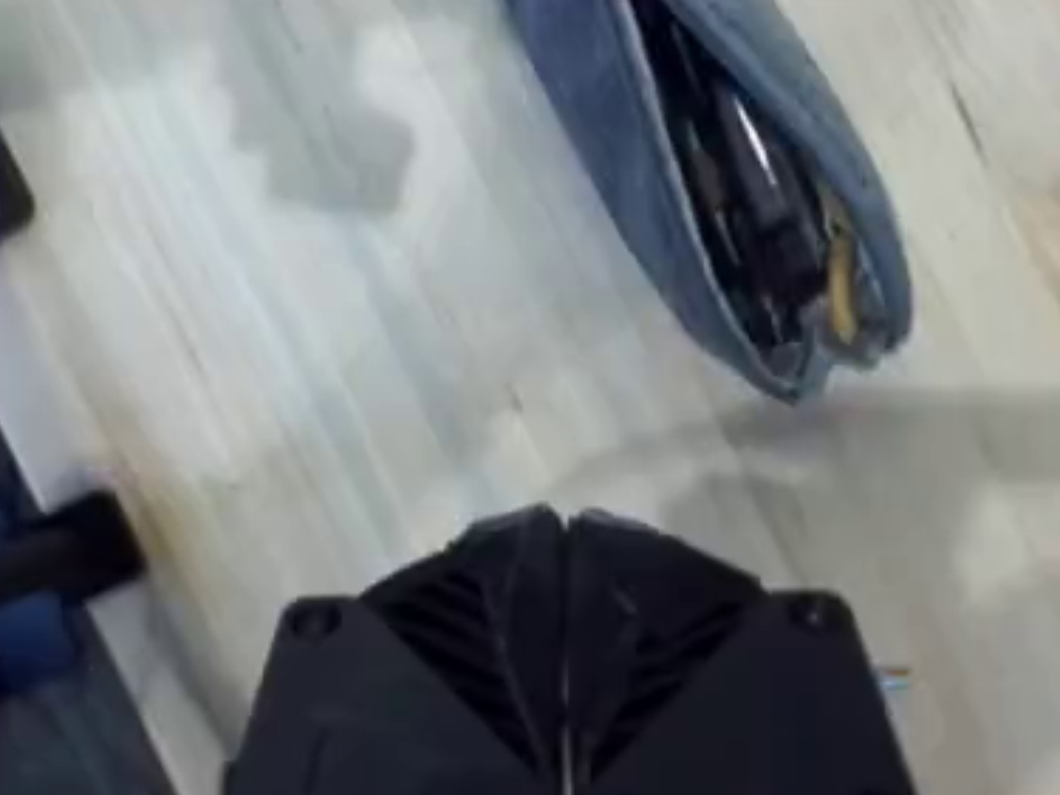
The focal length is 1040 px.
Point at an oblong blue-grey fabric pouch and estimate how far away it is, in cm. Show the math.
Position in the image: (566, 52)
Endpoints: (609, 207), (831, 89)
Apparent size = √((831 - 609)² + (207 - 89)²) = 251 px
Real size ≈ 9.1 cm
Depth = focal length × real size / apparent size = 1040 × 9.1 / 251 = 37.7 cm
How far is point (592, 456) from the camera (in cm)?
44.4
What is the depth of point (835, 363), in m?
0.40
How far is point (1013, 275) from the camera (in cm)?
40.1
